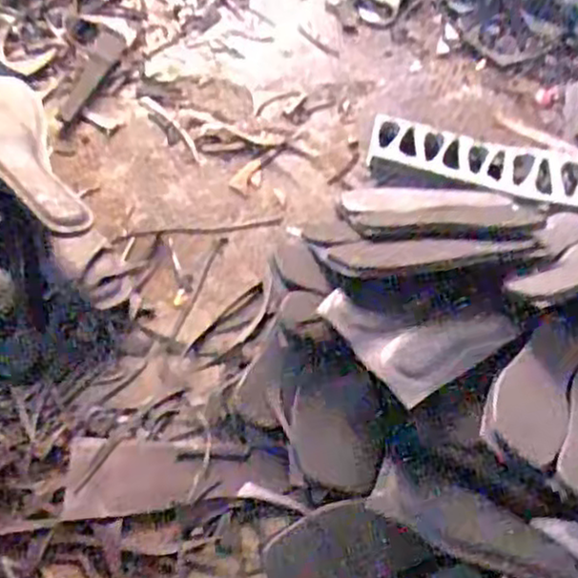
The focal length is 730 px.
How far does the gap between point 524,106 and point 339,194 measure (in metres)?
0.392

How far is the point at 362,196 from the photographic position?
40.04 inches

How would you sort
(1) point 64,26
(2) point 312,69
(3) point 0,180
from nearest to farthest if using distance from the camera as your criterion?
1. (3) point 0,180
2. (1) point 64,26
3. (2) point 312,69

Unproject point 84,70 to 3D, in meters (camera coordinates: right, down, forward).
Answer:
(-0.294, -0.309, 1.066)

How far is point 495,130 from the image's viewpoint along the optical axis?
1148 mm

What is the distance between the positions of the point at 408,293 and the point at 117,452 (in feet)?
1.193

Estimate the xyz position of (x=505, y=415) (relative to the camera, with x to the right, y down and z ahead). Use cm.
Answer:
(22.3, 13.3, 75.4)

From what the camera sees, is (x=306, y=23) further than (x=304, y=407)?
Yes

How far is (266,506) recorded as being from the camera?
71.3 cm

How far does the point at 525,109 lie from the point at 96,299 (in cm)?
76.8

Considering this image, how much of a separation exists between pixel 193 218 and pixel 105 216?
0.113 metres

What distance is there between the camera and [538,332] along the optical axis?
2.705ft

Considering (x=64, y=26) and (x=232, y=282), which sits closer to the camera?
(x=232, y=282)

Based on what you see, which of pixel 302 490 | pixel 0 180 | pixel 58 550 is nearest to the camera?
pixel 58 550

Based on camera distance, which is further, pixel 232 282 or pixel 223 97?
pixel 223 97

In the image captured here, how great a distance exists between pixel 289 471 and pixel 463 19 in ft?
3.066

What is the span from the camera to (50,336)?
2.543 ft

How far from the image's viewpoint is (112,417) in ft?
2.467

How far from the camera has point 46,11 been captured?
1.098 m

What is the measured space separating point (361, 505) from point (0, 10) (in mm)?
900

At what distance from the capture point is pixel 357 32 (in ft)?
4.231

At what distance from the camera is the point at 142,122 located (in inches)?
41.17

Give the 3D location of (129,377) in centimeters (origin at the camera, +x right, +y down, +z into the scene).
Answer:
(-17.6, 9.8, 78.7)
